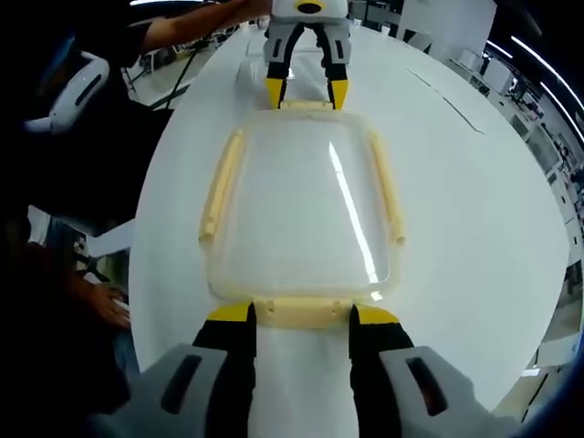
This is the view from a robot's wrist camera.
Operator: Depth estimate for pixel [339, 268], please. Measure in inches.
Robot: 5.4 inches.
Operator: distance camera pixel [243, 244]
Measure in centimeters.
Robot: 14.3 centimeters.
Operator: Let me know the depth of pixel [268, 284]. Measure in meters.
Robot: Roughly 0.131 meters.
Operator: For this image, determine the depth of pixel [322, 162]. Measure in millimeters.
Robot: Estimated at 178 millimeters.
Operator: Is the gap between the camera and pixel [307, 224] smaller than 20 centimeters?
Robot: yes
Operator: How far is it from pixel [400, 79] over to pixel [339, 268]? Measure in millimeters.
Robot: Close to 450 millimeters.
